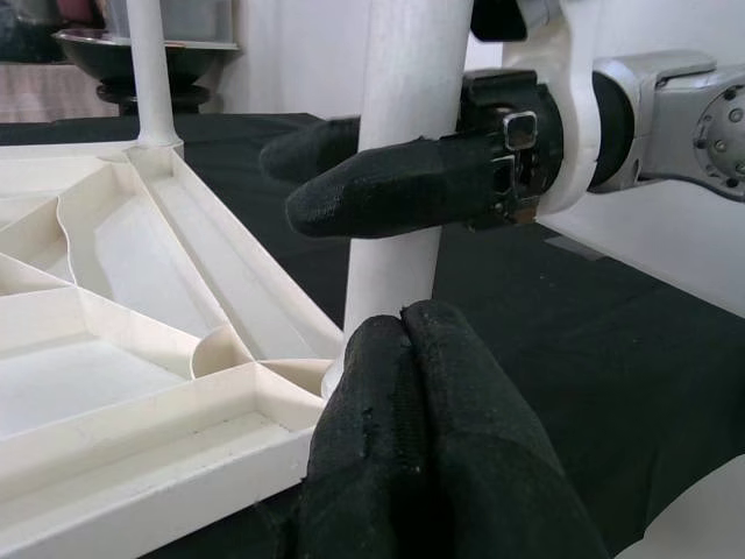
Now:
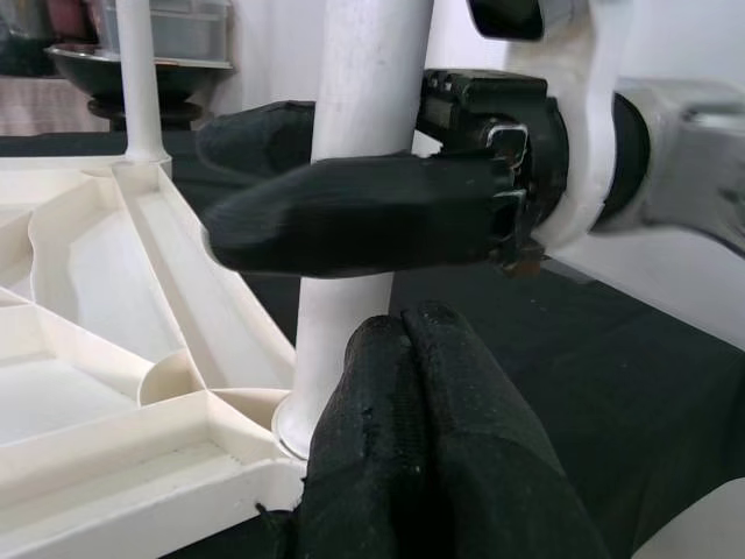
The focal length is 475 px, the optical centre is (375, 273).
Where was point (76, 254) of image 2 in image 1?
[103, 238]
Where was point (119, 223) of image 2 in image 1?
[139, 207]
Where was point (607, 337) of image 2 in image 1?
[615, 310]
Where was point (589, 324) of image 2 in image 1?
[598, 298]
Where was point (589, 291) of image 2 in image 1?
[598, 267]
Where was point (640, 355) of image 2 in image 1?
[648, 328]
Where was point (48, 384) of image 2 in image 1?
[91, 360]
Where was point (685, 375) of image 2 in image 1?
[691, 346]
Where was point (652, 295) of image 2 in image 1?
[660, 269]
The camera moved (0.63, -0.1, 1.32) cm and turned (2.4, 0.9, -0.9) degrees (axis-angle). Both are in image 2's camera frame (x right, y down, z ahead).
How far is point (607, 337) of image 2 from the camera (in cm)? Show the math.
Same point in image 1: (615, 310)
Lens distortion: small
Without the rotation = (615, 310) rotated by (-2.4, -0.9, 0.9) degrees = (606, 333)
Shift in y = 333 − 337 = -4 px, too small to triangulate
Estimated depth ≈ 39.4 cm
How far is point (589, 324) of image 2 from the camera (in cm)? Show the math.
Same point in image 1: (598, 298)
Lens distortion: small
Without the rotation = (598, 298) rotated by (-2.4, -0.9, 0.9) degrees = (589, 321)
Shift in y = 321 − 324 = -3 px, too small to triangulate
Estimated depth ≈ 41.1 cm
